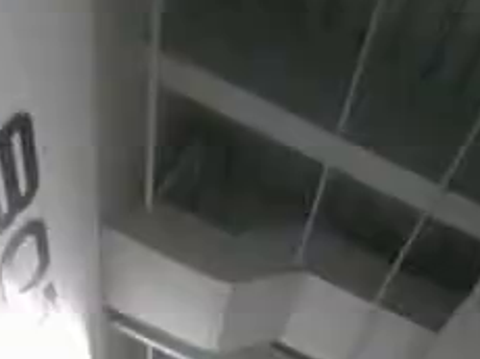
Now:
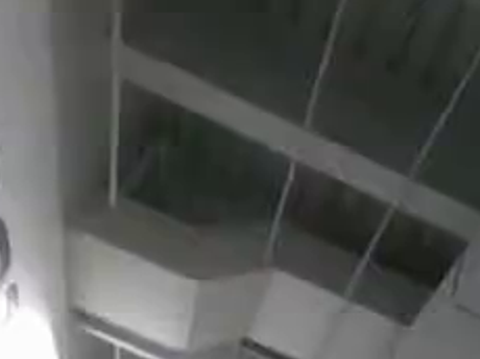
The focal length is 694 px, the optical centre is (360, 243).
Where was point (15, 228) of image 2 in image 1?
[54, 228]
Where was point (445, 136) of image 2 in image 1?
[478, 144]
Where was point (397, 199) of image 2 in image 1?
[429, 206]
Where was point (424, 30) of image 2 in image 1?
[459, 38]
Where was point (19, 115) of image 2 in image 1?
[61, 117]
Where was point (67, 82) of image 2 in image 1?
[107, 87]
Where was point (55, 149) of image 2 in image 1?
[94, 152]
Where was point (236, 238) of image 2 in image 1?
[269, 242]
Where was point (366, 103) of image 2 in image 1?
[399, 110]
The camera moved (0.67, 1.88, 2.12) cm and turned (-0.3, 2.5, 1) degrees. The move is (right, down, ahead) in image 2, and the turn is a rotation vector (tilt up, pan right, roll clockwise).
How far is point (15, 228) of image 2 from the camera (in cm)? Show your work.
In image 1: (54, 228)
Lens distortion: small
With the camera's turn undone = (54, 228) rotated by (0.3, -2.5, -1) degrees = (17, 230)
Parallax in x = 17 - 15 = 2 px, too small to triangulate
Depth ≈ 453.3 cm
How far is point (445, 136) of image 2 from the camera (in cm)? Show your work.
In image 1: (478, 144)
Lens distortion: small
With the camera's turn undone = (478, 144) rotated by (0.3, -2.5, -1) degrees = (445, 139)
Parallax in y = 139 - 136 = 3 px, too small to triangulate
Depth ≈ 430.9 cm
